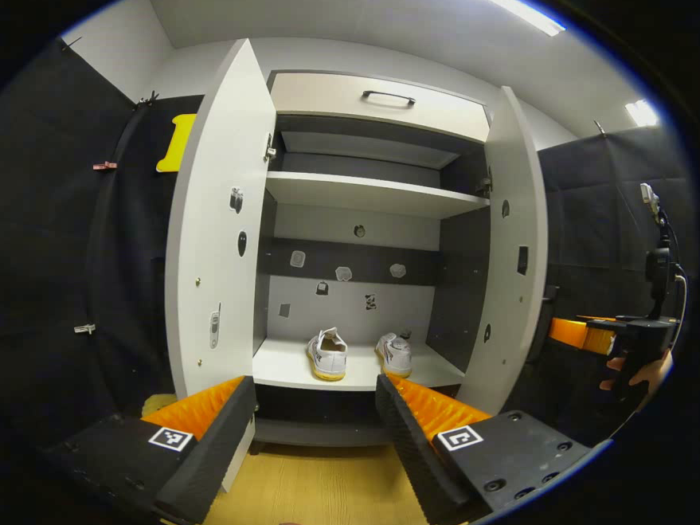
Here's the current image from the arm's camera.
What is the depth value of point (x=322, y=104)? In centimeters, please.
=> about 43.3 centimeters
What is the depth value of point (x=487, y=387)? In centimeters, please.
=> about 38.8 centimeters
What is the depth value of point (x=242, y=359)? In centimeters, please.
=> about 37.8 centimeters
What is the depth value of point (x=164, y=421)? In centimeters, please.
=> about 6.8 centimeters
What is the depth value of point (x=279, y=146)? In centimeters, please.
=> about 55.0 centimeters
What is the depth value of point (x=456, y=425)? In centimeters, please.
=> about 8.2 centimeters
